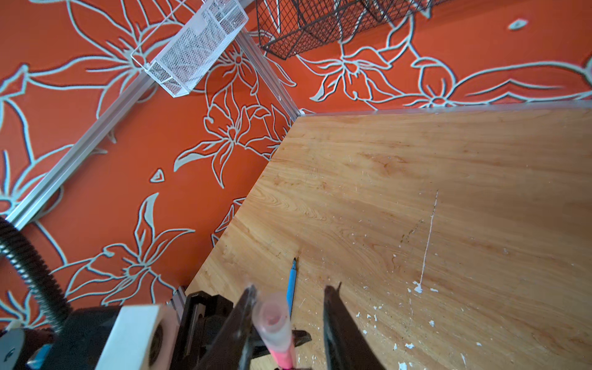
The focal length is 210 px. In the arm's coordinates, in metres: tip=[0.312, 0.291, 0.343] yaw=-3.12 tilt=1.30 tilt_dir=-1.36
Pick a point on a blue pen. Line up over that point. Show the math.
Blue pen: pixel (293, 271)
Spot straight below the gripper: (421, 361)
Offset right in the picture: about -0.199 m
Offset up in the picture: about 0.157 m
Picture right, in the arm's axes = (cos(yaw), sin(yaw)) = (cos(-3.12), sin(-3.12)) = (-1.000, -0.022)
Picture up, in the arm's axes = (-sin(yaw), cos(yaw)) = (0.022, -1.000)
Move = offset right * picture right + offset up * picture up = -0.199 * (-1.000, -0.022) + 0.157 * (0.022, -1.000) = (0.202, -0.153) m
New position = tip + move = (0.312, 0.291) + (0.202, -0.153) = (0.514, 0.138) m
Length of the move = sqrt(0.202^2 + (-0.153)^2) = 0.253 m
Already lined up (within 0.02 m)? 0.253 >= 0.02, so no
